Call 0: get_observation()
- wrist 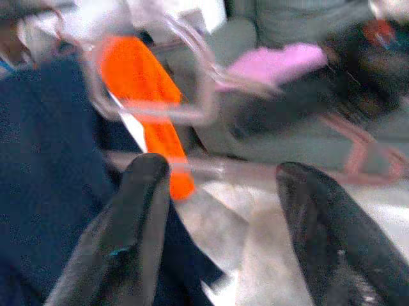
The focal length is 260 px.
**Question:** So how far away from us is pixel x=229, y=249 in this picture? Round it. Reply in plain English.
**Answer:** Around 35 inches.

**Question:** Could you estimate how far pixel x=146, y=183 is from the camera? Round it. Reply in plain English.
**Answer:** I'd say 3 inches.

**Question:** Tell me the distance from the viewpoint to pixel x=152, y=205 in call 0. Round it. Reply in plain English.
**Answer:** 3 inches, roughly.

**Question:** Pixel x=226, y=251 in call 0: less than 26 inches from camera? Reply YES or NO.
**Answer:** NO

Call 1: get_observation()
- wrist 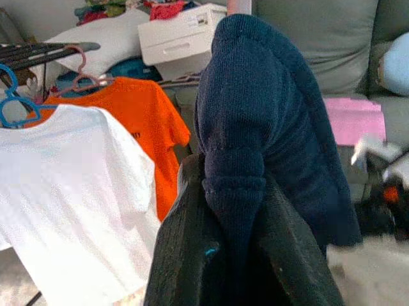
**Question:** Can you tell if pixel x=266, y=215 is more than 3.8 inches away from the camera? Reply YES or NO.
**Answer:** NO

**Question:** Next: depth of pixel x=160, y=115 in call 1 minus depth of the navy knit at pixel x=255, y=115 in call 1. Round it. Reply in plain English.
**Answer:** Around 29 inches deeper.

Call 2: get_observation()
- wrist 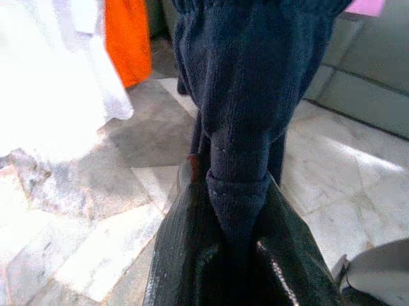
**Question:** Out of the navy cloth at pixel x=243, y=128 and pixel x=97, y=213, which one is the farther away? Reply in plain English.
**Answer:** Pixel x=97, y=213, it's more distant.

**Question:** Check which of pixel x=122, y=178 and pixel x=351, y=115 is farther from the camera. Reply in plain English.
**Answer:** Pixel x=351, y=115 is the farther one.

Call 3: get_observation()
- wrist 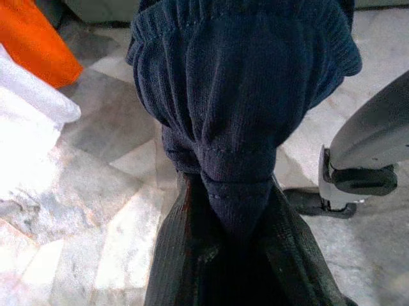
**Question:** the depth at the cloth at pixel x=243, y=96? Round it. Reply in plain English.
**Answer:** Roughly 2 inches.

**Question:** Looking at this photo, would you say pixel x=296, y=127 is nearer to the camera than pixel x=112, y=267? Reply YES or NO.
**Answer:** YES

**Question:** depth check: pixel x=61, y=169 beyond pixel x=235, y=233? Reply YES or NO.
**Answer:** YES

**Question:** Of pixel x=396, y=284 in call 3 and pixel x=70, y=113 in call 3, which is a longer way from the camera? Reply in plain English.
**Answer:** Pixel x=70, y=113 in call 3 is the farther one.

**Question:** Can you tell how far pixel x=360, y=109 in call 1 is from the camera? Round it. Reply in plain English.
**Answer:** Pixel x=360, y=109 in call 1 sits about 38 inches away.

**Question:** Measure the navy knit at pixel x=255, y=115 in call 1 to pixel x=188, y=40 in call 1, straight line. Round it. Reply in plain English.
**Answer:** They're about 46 inches apart.

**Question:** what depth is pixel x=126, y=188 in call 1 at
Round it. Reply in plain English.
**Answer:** The depth is 29 inches.

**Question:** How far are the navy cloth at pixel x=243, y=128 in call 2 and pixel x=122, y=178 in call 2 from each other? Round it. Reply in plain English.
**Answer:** About 33 inches apart.

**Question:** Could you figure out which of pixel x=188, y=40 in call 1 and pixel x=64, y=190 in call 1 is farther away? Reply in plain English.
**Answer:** I think pixel x=188, y=40 in call 1.

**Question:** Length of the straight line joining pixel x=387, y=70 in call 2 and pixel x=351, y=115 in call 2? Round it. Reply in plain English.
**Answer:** Around 10 inches.

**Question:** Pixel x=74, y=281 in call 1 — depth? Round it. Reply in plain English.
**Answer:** Somewhere near 29 inches.

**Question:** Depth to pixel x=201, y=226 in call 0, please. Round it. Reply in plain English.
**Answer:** 39 inches.

